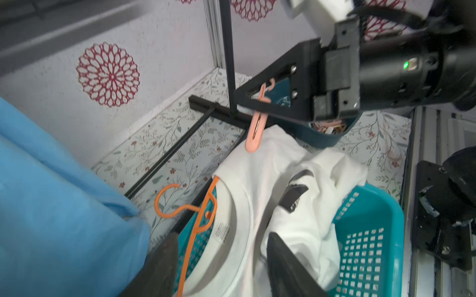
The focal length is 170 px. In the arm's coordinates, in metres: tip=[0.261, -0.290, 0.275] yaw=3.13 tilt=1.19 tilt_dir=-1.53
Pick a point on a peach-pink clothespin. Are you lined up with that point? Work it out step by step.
Peach-pink clothespin: pixel (254, 130)
Where the gripper would land if it went straight down: (242, 273)
Gap right in the image ≈ 0.029 m
Gap up in the image ≈ 0.113 m
Image right, in the arm's axes = (cos(yaw), sin(yaw)) = (cos(3.13), sin(3.13)) = (-1.000, 0.012)
Image up, in the arm's axes = (-sin(yaw), cos(yaw)) = (-0.012, -1.000)
Move = gap right × image right + gap up × image up = 0.029 × (-1.000, 0.012) + 0.113 × (-0.012, -1.000) = (-0.030, -0.113) m
Goal = tip + move = (0.261, -0.290) + (-0.030, -0.113) = (0.231, -0.403) m
Length of the move = √((-0.030)² + (-0.113)²) = 0.117 m
Lined up (within 0.02 m)? 0.117 ≥ 0.02, so no
